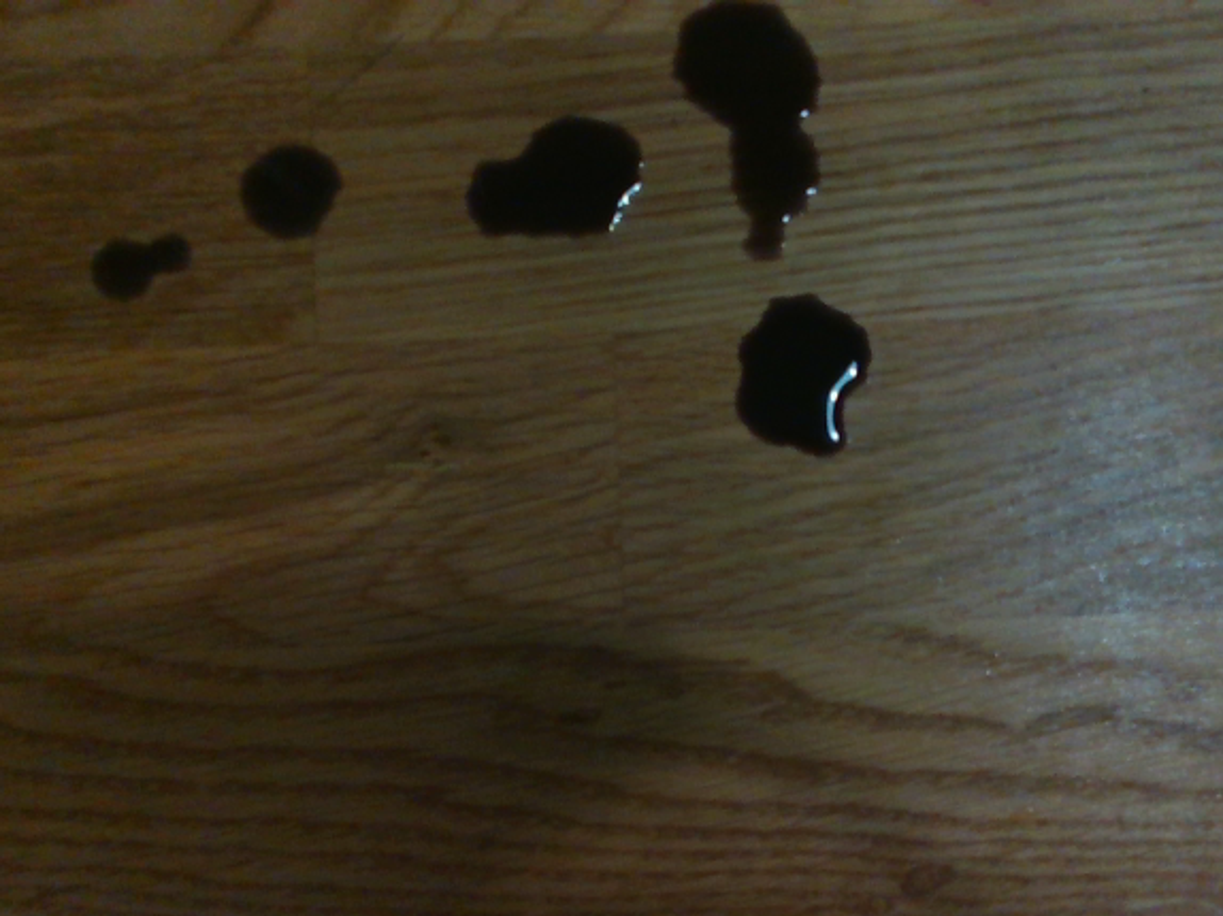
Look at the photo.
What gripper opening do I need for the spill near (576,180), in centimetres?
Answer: Probably around 2.0 centimetres.
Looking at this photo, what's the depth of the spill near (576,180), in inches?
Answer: Approximately 9.1 inches.
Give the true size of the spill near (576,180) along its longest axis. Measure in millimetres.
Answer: About 30 millimetres, I think.
